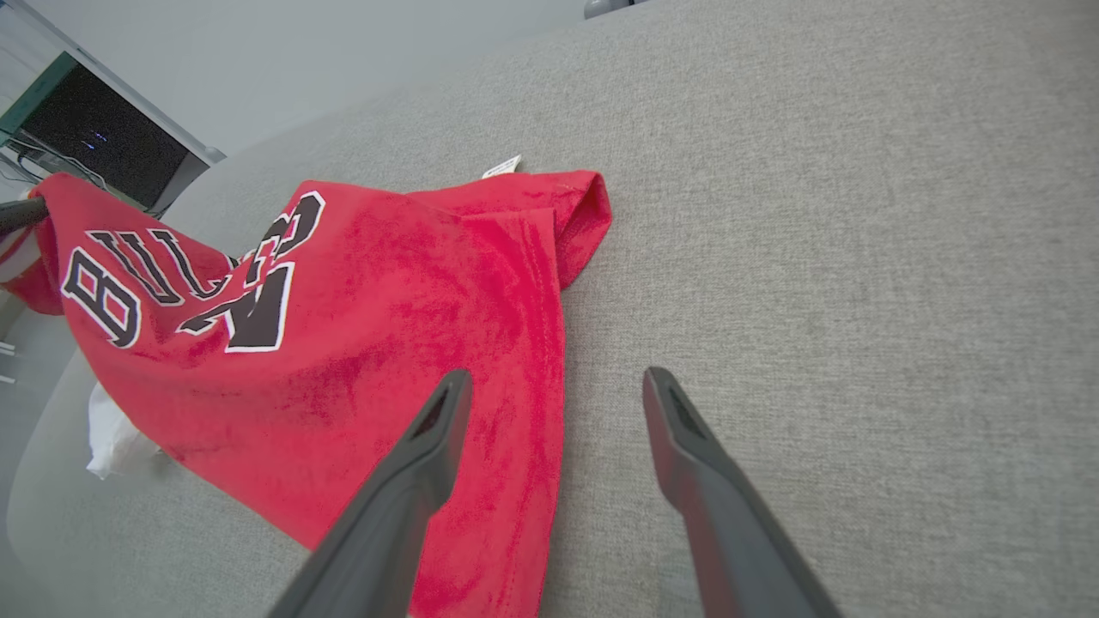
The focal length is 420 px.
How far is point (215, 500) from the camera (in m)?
0.221
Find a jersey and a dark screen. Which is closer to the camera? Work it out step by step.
Jersey: pixel (361, 344), depth ≈ 17.3 cm
Dark screen: pixel (103, 141), depth ≈ 130.1 cm
Depths: 17.3 < 130.1
Answer: jersey
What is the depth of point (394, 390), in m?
0.172
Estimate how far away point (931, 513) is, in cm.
10.7
